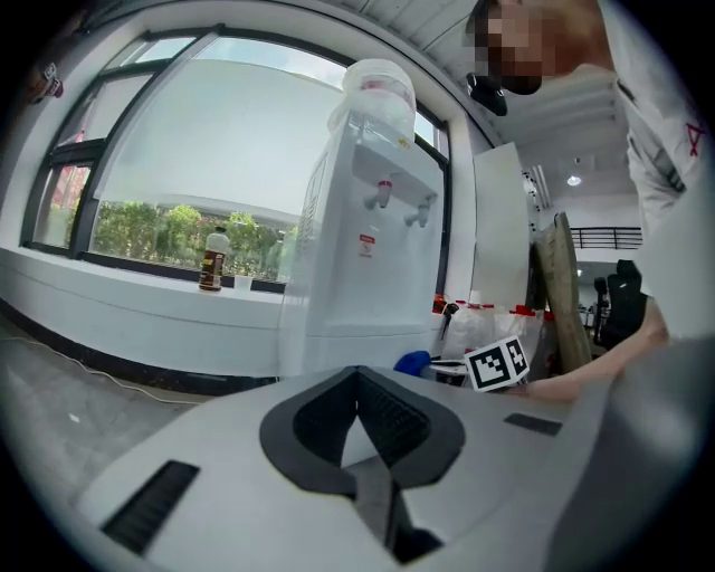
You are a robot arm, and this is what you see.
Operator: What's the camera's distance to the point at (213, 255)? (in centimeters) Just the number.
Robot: 49.3
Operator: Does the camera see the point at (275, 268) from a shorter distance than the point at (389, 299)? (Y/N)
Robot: N.
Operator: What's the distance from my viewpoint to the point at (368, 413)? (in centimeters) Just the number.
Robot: 8.9
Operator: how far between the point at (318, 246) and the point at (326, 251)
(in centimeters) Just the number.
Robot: 1.5
